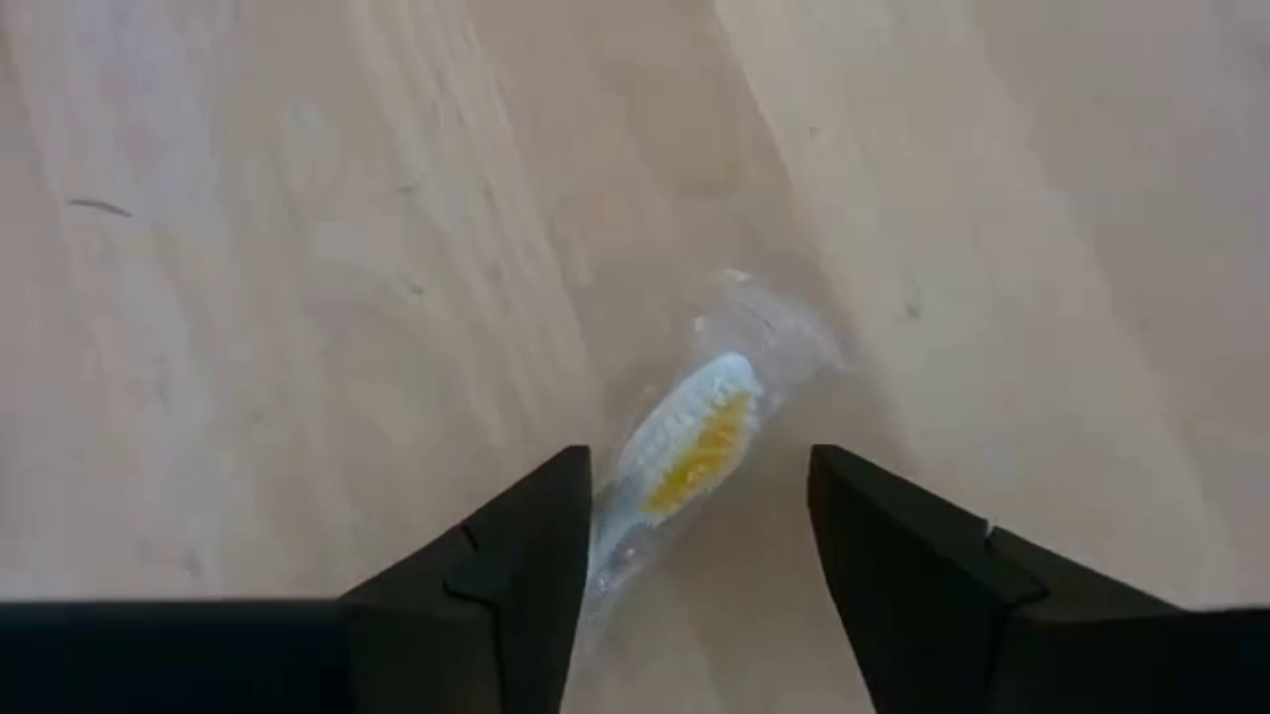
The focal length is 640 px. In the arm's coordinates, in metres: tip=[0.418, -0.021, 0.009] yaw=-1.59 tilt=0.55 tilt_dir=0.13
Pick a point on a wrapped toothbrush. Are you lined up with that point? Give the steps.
Wrapped toothbrush: pixel (634, 534)
Going straight down, the gripper lands at: (699, 466)
Gap right in the picture ≈ -0.012 m
Gap up in the picture ≈ -0.012 m
Picture right, in the arm's axes = (cos(yaw), sin(yaw)) = (cos(-1.59), sin(-1.59)) = (-0.019, -1.000)
Picture up, in the arm's axes = (-sin(yaw), cos(yaw)) = (1.000, -0.019)
Move = gap right × picture right + gap up × picture up = -0.012 × (-0.019, -1.000) + (-0.012) × (1.000, -0.019) = (-0.012, 0.012) m
Target = tip + move = (0.418, -0.021) + (-0.012, 0.012) = (0.406, -0.009) m
Length of the move = √((-0.012)² + 0.012²) = 0.017 m
Lined up (within 0.02 m)? 0.017 < 0.02, so yes
